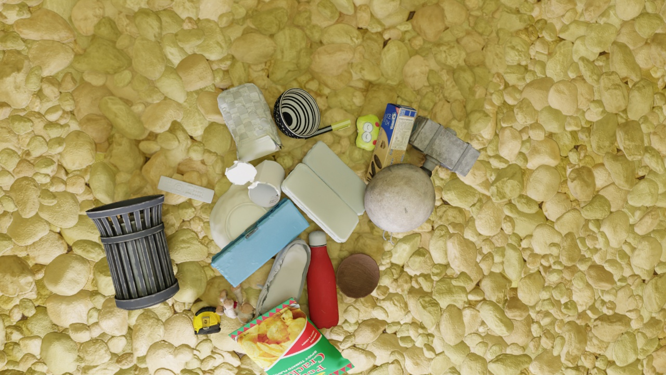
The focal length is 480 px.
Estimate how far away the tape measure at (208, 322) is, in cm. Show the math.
Edge pixels: (207, 306), (207, 334)
Real span ≈ 6.9 cm
Span in pixels = 334 − 306 = 28 px
Depth = focal length × real span ÷ span in pixels = 480 × 6.9 ÷ 28 = 118.3 cm
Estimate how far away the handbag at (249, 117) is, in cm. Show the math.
Edge pixels: (235, 86), (261, 157)
Real span ≈ 17.7 cm
Span in pixels = √((261 − 235)² + (157 − 86)²) = 76 px
Depth = focal length × real span ÷ span in pixels = 480 × 17.7 ÷ 76 = 111.8 cm
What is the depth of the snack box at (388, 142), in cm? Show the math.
Edge pixels: (391, 103), (367, 182)
Real span ≈ 20.3 cm
Span in pixels = √((391 − 367)² + (182 − 103)²) = 83 px
Depth = focal length × real span ÷ span in pixels = 480 × 20.3 ÷ 83 = 117.4 cm
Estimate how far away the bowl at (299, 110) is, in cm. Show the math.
Edge pixels: (296, 88), (296, 138)
Real span ≈ 12.2 cm
Span in pixels = 138 − 88 = 50 px
Depth = focal length × real span ÷ span in pixels = 480 × 12.2 ÷ 50 = 117.1 cm
